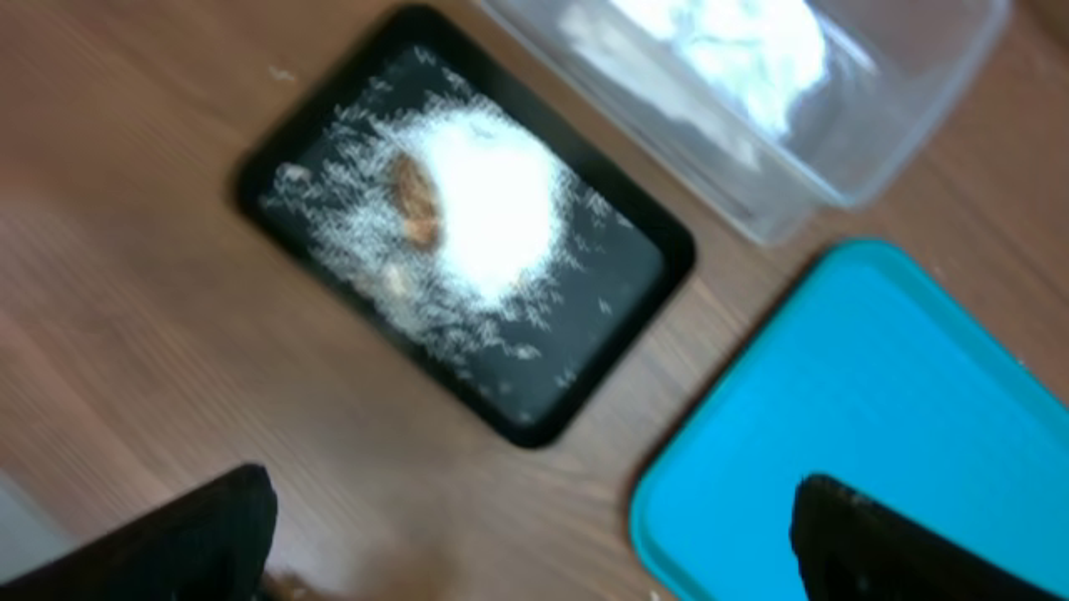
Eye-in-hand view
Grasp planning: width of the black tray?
About 7.4 in.
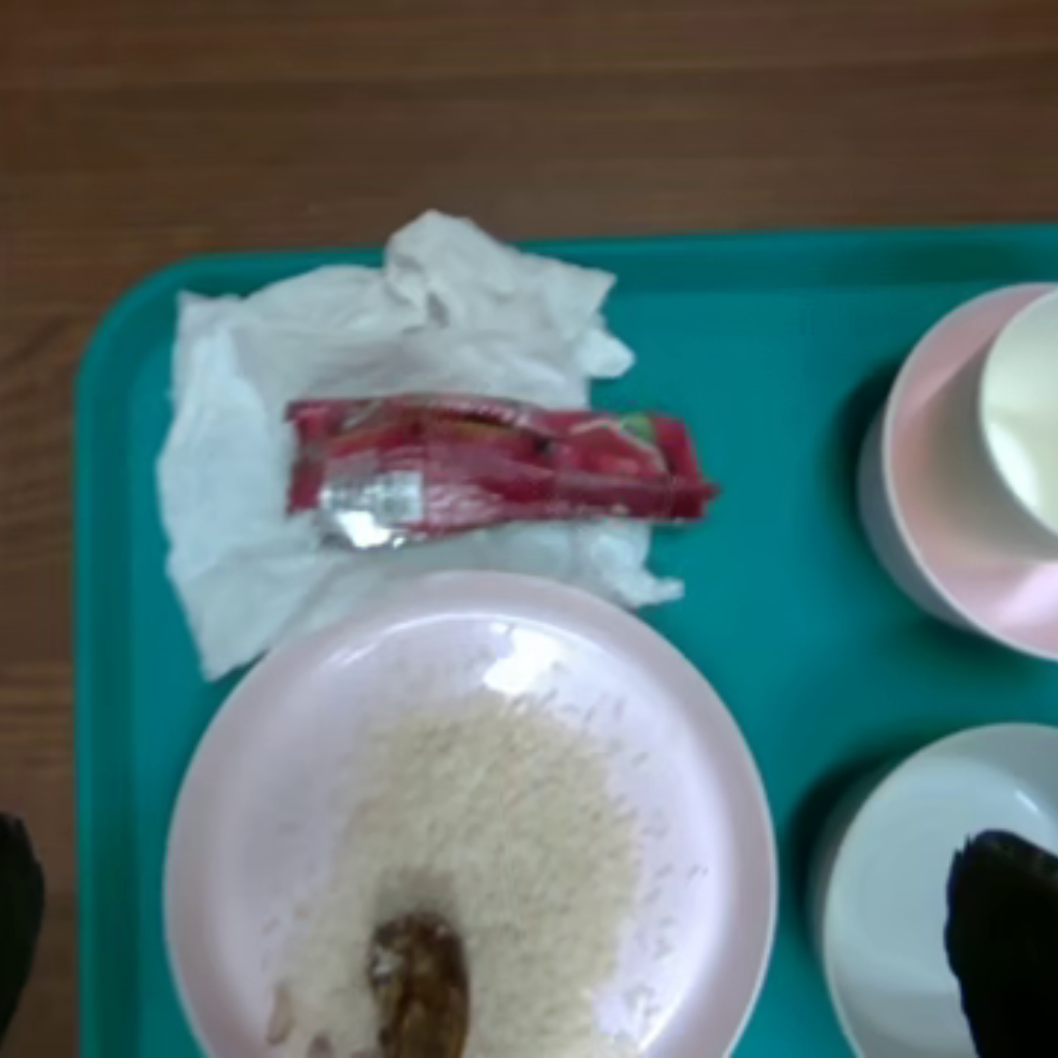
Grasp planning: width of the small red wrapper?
About 1.5 in.
